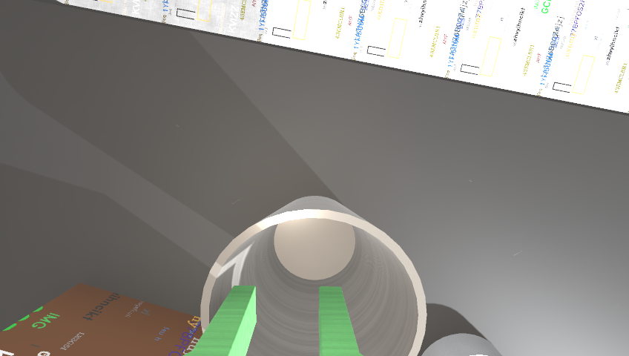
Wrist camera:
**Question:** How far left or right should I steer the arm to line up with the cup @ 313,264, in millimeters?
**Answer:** 10mm right

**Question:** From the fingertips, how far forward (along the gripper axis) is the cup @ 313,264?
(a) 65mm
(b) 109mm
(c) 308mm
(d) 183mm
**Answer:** a

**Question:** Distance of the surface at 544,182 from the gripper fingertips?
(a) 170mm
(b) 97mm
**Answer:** a

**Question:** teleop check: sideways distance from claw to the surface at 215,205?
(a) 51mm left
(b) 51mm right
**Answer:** a

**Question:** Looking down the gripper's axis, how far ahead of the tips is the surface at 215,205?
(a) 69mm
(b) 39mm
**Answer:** a

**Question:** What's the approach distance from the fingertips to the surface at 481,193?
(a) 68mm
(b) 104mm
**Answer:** a

